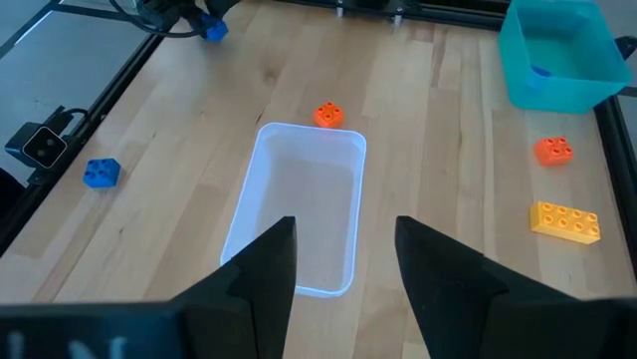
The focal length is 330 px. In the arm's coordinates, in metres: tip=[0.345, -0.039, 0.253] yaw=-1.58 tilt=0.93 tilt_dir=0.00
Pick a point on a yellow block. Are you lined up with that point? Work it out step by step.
Yellow block: pixel (560, 220)
Spot straight below the gripper: (331, 337)
Error right in the image ~ 0.266 m
Error up in the image ~ 0.119 m
Image right, in the arm's axes = (cos(yaw), sin(yaw)) = (cos(-1.58), sin(-1.58)) = (-0.009, -1.000)
Image up, in the arm's axes = (-sin(yaw), cos(yaw)) = (1.000, -0.009)
Move = error right * image right + error up * image up = 0.266 * (-0.009, -1.000) + 0.119 * (1.000, -0.009) = (0.117, -0.267) m
New position = tip + move = (0.345, -0.039) + (0.117, -0.267) = (0.462, -0.306) m
Length of the move = sqrt(0.117**2 + (-0.267)**2) = 0.292 m
Lined up (within 0.02 m)? 0.292 >= 0.02, so no
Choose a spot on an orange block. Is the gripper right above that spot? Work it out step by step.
Orange block: pixel (553, 151)
Spot straight below the gripper: (331, 337)
Error right in the image ~ 0.292 m
Error up in the image ~ 0.217 m
Image right, in the arm's axes = (cos(yaw), sin(yaw)) = (cos(-1.58), sin(-1.58)) = (-0.009, -1.000)
Image up, in the arm's axes = (-sin(yaw), cos(yaw)) = (1.000, -0.009)
Move = error right * image right + error up * image up = 0.292 * (-0.009, -1.000) + 0.217 * (1.000, -0.009) = (0.214, -0.294) m
New position = tip + move = (0.345, -0.039) + (0.214, -0.294) = (0.559, -0.333) m
Length of the move = sqrt(0.214**2 + (-0.294)**2) = 0.364 m
Lined up (within 0.02 m)? 0.364 >= 0.02, so no
